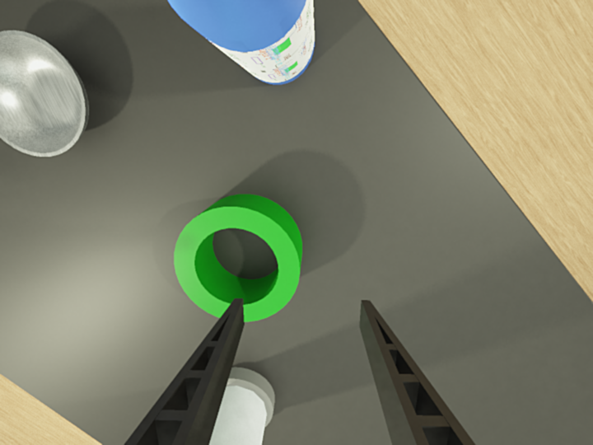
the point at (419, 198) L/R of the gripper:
right
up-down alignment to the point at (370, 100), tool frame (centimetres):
9.7 up
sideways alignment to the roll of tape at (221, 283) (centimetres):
8.1 left
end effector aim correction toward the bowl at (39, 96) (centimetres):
24.2 left, 10.3 up
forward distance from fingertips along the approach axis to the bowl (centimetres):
18.3
